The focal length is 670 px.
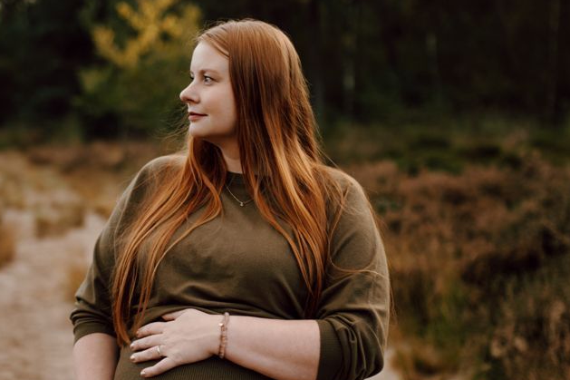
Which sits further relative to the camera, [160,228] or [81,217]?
[81,217]

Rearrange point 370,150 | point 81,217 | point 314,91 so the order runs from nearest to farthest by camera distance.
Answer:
1. point 81,217
2. point 370,150
3. point 314,91

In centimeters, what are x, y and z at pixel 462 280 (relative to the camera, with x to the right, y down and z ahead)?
(148, 77, 575)

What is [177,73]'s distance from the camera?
15918mm

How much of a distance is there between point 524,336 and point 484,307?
645 millimetres

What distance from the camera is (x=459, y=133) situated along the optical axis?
1626cm

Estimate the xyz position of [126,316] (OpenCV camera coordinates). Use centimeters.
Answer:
(-46, 37, 191)

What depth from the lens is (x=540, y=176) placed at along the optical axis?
7761mm

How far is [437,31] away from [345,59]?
390 cm

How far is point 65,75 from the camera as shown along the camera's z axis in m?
25.0

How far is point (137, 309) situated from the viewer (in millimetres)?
1885

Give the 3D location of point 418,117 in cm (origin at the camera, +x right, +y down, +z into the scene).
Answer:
(428, -230, 2267)

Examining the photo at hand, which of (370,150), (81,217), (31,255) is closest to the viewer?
(31,255)

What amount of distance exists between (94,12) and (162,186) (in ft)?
70.7

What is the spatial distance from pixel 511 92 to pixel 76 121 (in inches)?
579

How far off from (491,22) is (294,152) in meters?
27.7

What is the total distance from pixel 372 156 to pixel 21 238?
605 cm

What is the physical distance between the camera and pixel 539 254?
18.2ft

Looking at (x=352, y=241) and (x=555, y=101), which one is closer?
(x=352, y=241)

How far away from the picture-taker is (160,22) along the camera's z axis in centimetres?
1648

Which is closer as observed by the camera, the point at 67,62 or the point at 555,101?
the point at 555,101

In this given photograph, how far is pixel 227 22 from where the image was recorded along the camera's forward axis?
1.96 meters

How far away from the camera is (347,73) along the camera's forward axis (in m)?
26.6
